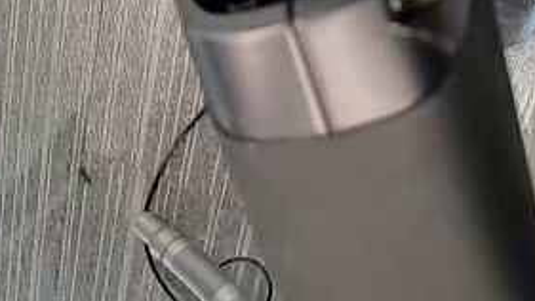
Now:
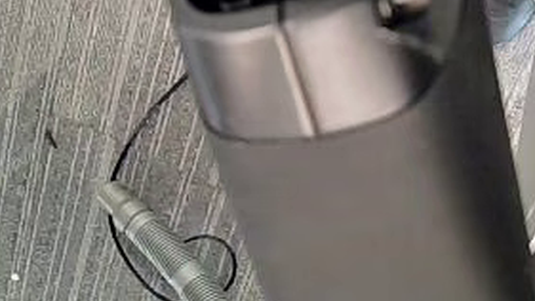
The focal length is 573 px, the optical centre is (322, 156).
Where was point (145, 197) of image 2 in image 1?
[178, 224]
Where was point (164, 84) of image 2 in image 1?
[189, 114]
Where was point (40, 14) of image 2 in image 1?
[67, 57]
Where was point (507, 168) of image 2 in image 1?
on the gripper
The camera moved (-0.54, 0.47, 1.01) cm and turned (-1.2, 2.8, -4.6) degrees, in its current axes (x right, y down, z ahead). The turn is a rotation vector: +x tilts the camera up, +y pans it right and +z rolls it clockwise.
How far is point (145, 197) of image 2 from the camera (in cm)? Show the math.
Match in image 1: (178, 224)
Lens distortion: small
Corrected for the turn = (178, 224) rotated by (1.2, -2.8, 4.6) degrees = (144, 200)
Parallax in y = 200 - 197 = 3 px, too small to triangulate
Depth ~ 69.3 cm
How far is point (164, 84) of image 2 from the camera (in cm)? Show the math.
Match in image 1: (189, 114)
Lens distortion: small
Corrected for the turn = (189, 114) rotated by (1.2, -2.8, 4.6) degrees = (163, 89)
Parallax in y = 89 - 84 = 5 px, too small to triangulate
Depth ~ 65.3 cm
